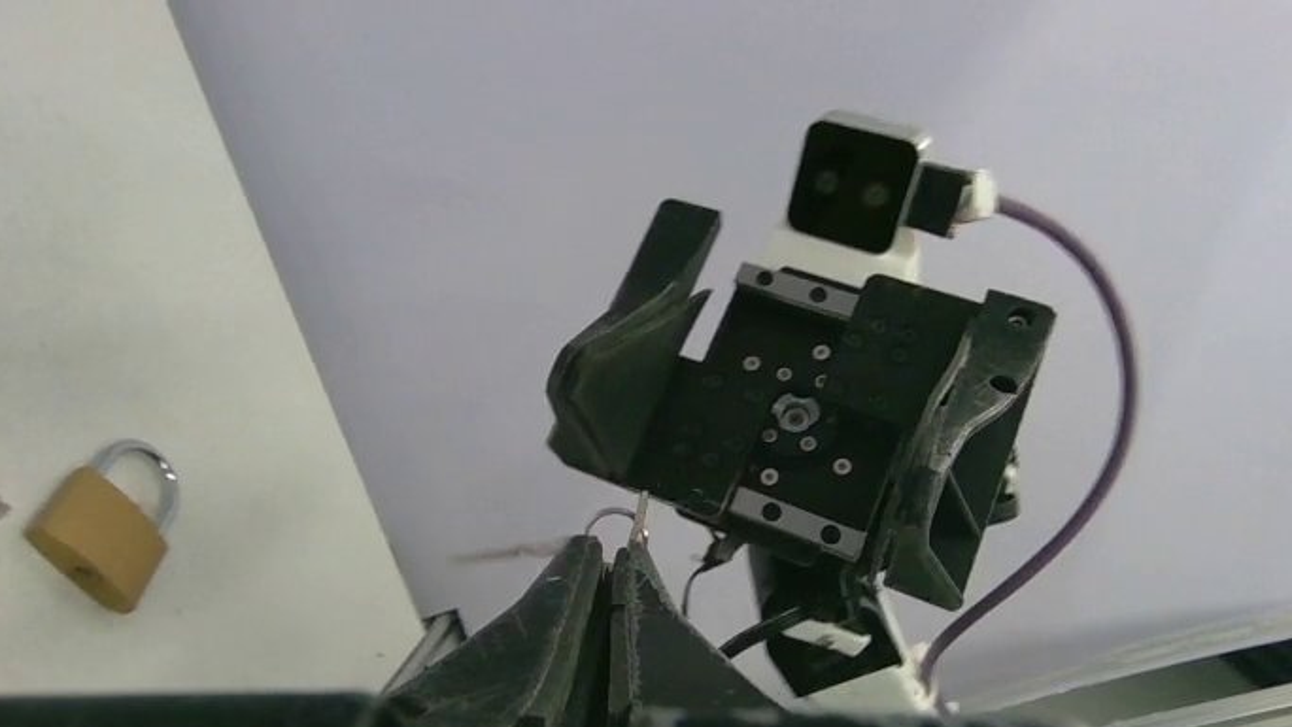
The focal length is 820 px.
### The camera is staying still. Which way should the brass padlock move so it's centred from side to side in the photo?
right

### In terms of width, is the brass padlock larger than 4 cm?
yes

